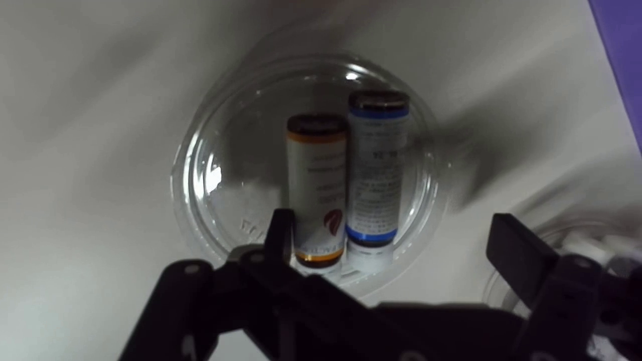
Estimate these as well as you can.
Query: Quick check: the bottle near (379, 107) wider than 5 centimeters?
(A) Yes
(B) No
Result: B
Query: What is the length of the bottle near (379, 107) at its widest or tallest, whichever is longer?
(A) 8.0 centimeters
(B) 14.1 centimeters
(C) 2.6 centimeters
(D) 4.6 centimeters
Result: A
